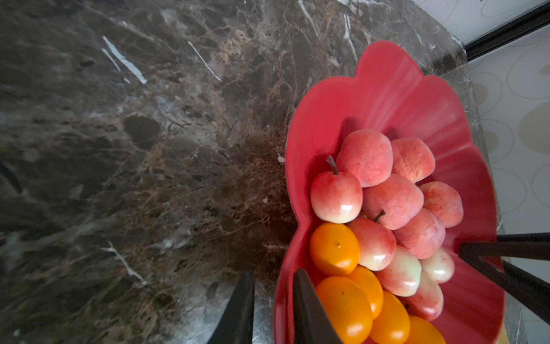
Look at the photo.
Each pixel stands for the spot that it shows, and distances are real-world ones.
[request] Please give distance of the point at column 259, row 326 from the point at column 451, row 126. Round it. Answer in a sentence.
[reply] Taking depth into account, the point at column 259, row 326 and the point at column 451, row 126 are 9 in apart.
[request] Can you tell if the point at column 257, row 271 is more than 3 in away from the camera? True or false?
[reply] true
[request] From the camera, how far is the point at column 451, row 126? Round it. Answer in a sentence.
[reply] Along the camera's viewing axis, the point at column 451, row 126 is 8 in out.
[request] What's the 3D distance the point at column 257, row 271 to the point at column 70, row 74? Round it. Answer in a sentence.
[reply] The Euclidean distance from the point at column 257, row 271 to the point at column 70, row 74 measures 5 in.
